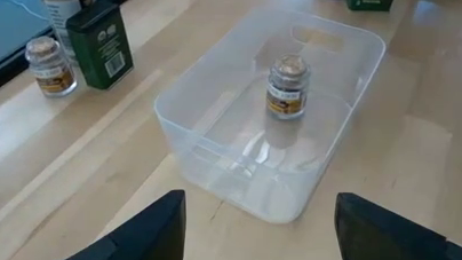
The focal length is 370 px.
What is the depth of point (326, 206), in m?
0.32
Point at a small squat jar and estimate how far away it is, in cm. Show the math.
Pixel: (289, 73)
Edges: (282, 119), (292, 55)
Size in the image = sqrt((292 - 282)^2 + (119 - 55)^2) = 65 px
Actual size: about 6.5 cm
Depth = focal length * actual size / size in the image = 370 * 6.5 / 65 = 37.0 cm
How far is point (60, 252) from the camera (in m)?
0.30
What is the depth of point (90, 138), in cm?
38.3
